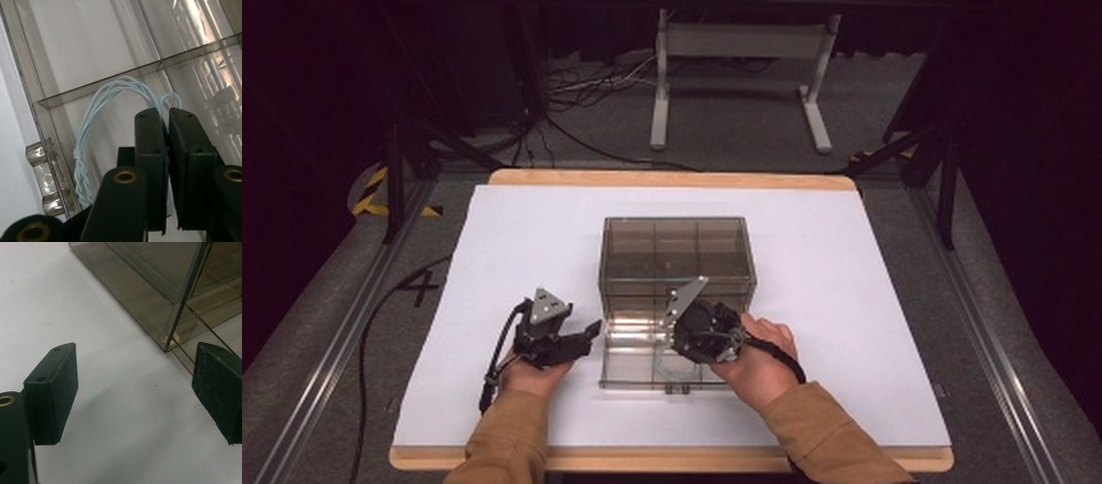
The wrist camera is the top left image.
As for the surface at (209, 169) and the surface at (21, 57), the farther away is the surface at (21, 57).
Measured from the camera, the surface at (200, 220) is 7.3 cm away.
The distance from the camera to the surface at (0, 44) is 15.7 cm.
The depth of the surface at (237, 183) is 6.2 cm.
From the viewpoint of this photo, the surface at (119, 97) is 15.5 cm away.
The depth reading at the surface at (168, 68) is 15.8 cm.
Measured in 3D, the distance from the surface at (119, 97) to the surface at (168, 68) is 3.3 cm.
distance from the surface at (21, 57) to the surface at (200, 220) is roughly 12.9 cm
